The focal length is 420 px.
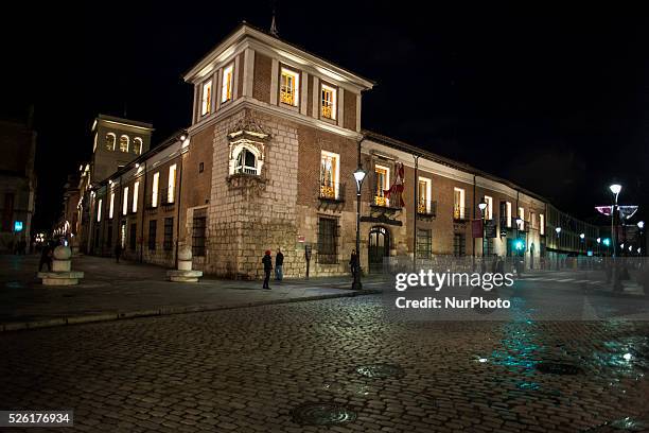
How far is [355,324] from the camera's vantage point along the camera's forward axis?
898 centimetres

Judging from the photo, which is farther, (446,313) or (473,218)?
(473,218)

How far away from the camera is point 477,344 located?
7.14m

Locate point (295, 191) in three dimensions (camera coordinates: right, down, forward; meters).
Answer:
(-1.45, -1.24, 20.72)

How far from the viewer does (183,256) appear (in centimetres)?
1778

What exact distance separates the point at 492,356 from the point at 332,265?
16.3 m

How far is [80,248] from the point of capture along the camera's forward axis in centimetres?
5031

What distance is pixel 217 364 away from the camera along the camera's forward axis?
559 centimetres

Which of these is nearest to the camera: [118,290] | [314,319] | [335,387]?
[335,387]

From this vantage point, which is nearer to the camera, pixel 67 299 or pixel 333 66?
pixel 67 299

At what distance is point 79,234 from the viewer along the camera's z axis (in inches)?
2196

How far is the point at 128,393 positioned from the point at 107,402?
0.94 ft

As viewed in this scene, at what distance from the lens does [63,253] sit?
1506 centimetres

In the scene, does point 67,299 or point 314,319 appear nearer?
point 314,319

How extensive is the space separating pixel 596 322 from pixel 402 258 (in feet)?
54.5

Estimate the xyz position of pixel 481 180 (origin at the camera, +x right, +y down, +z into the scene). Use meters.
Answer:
(13.27, -2.99, 35.16)

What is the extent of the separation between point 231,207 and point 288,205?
280cm

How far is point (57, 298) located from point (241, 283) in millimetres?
7085

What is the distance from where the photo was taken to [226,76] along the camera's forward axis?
20875 millimetres

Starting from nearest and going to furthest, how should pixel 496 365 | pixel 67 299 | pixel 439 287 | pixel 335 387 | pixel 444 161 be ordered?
pixel 335 387 → pixel 496 365 → pixel 67 299 → pixel 439 287 → pixel 444 161

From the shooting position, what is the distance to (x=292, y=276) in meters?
20.5

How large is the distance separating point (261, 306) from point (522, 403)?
333 inches

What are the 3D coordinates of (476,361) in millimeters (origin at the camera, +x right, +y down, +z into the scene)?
(2194, 2087, 6012)
